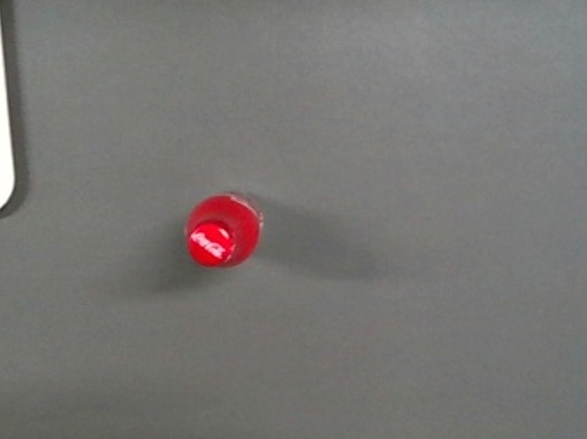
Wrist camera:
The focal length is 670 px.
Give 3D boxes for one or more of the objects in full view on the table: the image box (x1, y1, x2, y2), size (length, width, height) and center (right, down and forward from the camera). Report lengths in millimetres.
1. red bottle: [184, 193, 262, 267], [46, 41, 173], [-47, 2, 490] mm

